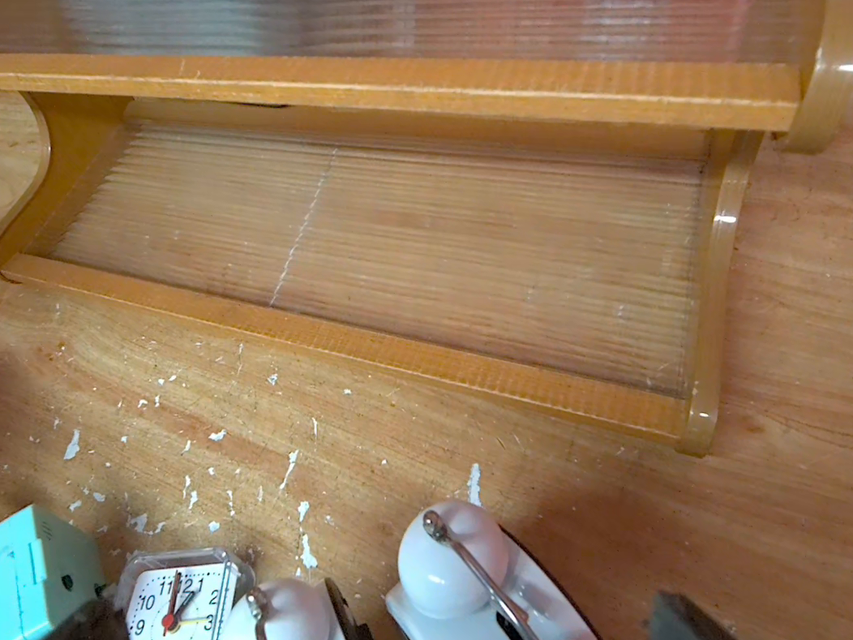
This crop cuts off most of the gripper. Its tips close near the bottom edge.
how far ahead along the gripper direction is the teal square clock @ (x=35, y=557)
Use metres. Return JSON.
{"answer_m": 0.114}
By how much should the gripper move forward to bring its tips level with the white dial @ (x=181, y=601)? Use metres. Return JSON.
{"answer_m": 0.114}
For alignment with the white dial @ (x=181, y=601), would you move the gripper left or right? Return JSON.
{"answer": "left"}
